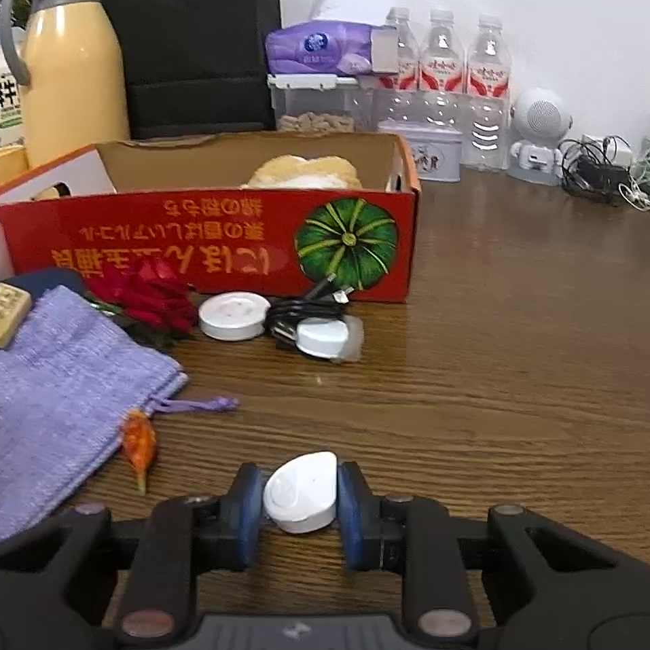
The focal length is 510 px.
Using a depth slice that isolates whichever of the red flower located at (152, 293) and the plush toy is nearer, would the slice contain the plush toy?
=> No.
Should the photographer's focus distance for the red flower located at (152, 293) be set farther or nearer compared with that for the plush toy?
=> Nearer.
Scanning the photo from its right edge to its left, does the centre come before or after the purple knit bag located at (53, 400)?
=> Before.
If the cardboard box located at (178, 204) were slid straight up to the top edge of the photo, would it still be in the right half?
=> No.
